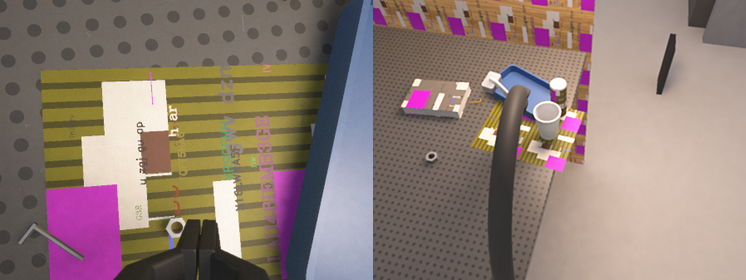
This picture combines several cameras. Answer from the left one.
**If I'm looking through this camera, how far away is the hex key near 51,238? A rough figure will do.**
roughly 192mm

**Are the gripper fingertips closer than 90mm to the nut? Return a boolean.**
true

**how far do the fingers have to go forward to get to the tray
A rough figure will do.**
roughly 83mm

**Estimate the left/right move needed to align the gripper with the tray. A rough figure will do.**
123mm to the right

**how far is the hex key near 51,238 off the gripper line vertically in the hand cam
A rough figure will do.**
21mm down

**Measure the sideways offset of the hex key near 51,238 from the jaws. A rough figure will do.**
100mm to the left

